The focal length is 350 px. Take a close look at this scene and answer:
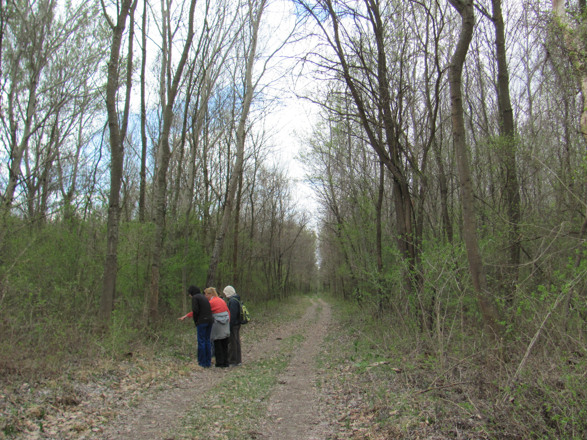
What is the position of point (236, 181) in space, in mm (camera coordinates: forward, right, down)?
(12797, -2064, -1396)

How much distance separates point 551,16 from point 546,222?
13.0ft

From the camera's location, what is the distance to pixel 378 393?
193 inches

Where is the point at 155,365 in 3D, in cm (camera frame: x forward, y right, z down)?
(698, -275, 288)

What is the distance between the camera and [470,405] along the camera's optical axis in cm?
403

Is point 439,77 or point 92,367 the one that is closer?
point 92,367

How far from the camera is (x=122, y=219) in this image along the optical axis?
13.7 m

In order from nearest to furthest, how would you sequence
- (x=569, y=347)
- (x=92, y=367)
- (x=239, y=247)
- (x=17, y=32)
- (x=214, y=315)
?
(x=569, y=347)
(x=92, y=367)
(x=214, y=315)
(x=17, y=32)
(x=239, y=247)

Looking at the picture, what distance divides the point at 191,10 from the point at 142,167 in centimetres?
559

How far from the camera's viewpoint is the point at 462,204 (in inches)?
218

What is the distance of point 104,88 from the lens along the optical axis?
13977 millimetres

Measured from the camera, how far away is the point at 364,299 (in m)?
13.5

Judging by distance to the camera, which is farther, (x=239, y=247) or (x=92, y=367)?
(x=239, y=247)

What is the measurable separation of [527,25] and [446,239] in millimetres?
5302

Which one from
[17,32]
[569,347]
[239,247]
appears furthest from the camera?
[239,247]

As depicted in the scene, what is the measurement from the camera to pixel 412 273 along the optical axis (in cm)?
739

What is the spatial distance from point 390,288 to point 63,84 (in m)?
14.6

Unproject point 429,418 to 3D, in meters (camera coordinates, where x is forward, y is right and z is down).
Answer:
(3.89, 1.50, 2.20)

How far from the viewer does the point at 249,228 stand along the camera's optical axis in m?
23.7

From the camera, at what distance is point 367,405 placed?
470 centimetres

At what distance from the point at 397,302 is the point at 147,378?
5335 millimetres

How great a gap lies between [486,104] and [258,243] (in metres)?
14.7

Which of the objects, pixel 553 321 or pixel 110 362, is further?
pixel 110 362
